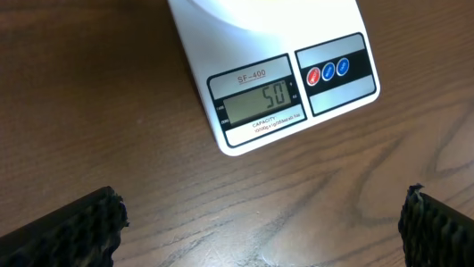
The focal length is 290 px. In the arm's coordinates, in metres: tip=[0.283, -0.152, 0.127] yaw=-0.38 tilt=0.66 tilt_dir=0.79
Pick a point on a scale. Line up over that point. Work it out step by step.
Scale: pixel (278, 52)
Going straight down, the gripper lands at: (212, 174)
Error right in the image ≈ 0.044 m
Error up in the image ≈ 0.094 m
Image right, in the arm's axes = (cos(yaw), sin(yaw)) = (cos(-0.38), sin(-0.38)) = (0.929, -0.371)
Image up, in the arm's axes = (-sin(yaw), cos(yaw)) = (0.371, 0.929)
Move = error right × image right + error up × image up = 0.044 × (0.929, -0.371) + 0.094 × (0.371, 0.929) = (0.076, 0.071) m
New position = tip + move = (0.283, -0.152) + (0.076, 0.071) = (0.359, -0.081) m
Distance to move = √(0.076² + 0.071²) = 0.104 m
Lined up already (within 0.02 m)? 0.104 ≥ 0.02, so no
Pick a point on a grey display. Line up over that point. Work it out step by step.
Grey display: pixel (265, 98)
Going straight down, the gripper lands at: (212, 174)
Error right in the image ≈ 0.036 m
Error up in the image ≈ 0.058 m
Image right, in the arm's axes = (cos(yaw), sin(yaw)) = (cos(-0.38), sin(-0.38)) = (0.929, -0.371)
Image up, in the arm's axes = (-sin(yaw), cos(yaw)) = (0.371, 0.929)
Move = error right × image right + error up × image up = 0.036 × (0.929, -0.371) + 0.058 × (0.371, 0.929) = (0.055, 0.041) m
New position = tip + move = (0.283, -0.152) + (0.055, 0.041) = (0.338, -0.111) m
Distance to move = √(0.055² + 0.041²) = 0.069 m
Lined up already (within 0.02 m)? 0.069 ≥ 0.02, so no
